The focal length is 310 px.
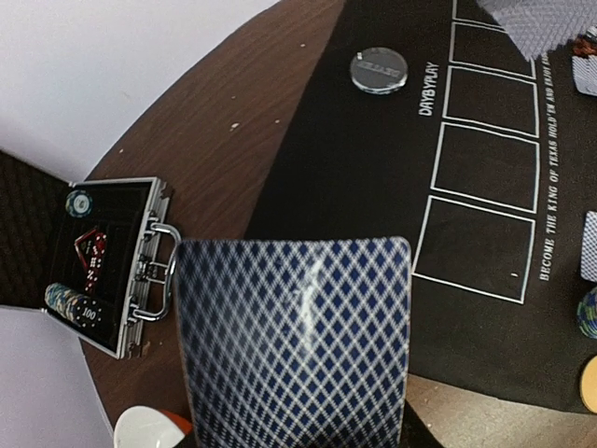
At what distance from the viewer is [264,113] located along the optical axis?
33.5 centimetres

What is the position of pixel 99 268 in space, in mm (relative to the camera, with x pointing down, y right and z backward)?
(45, -265, -338)

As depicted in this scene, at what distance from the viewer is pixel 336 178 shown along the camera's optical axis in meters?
0.275

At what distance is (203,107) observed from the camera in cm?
37.3

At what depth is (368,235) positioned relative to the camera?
0.253 meters

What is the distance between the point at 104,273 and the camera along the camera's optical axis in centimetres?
34.6

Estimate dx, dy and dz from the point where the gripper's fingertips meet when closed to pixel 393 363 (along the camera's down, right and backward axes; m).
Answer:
(-0.024, 0.018, 0.031)

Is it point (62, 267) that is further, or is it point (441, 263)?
point (62, 267)

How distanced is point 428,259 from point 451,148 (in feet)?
0.341

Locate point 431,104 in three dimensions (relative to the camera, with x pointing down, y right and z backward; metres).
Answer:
(-0.125, 0.120, -0.272)

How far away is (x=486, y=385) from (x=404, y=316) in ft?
0.640

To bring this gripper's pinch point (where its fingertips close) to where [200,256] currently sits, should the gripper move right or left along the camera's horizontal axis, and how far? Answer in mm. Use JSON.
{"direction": "left", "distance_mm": 23}

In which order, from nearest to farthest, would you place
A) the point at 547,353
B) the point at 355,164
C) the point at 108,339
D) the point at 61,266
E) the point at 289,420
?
1. the point at 289,420
2. the point at 547,353
3. the point at 355,164
4. the point at 108,339
5. the point at 61,266

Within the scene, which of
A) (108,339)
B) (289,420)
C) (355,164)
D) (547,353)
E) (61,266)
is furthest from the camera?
(61,266)

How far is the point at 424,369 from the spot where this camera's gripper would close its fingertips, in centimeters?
15.1

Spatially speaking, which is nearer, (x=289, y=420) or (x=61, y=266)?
(x=289, y=420)

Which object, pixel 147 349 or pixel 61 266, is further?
pixel 61 266

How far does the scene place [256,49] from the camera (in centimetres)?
37.7

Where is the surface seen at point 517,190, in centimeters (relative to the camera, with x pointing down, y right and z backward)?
(-3.6, 17.9, -22.5)

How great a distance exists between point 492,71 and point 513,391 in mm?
301

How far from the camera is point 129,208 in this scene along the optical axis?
13.93 inches

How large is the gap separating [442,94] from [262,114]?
7.69 inches

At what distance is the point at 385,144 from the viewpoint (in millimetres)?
273

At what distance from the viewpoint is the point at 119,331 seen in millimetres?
279

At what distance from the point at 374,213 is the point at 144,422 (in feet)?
0.952

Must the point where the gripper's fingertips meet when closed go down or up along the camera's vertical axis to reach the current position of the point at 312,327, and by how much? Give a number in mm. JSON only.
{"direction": "up", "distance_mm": 33}

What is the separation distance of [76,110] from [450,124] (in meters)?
0.496
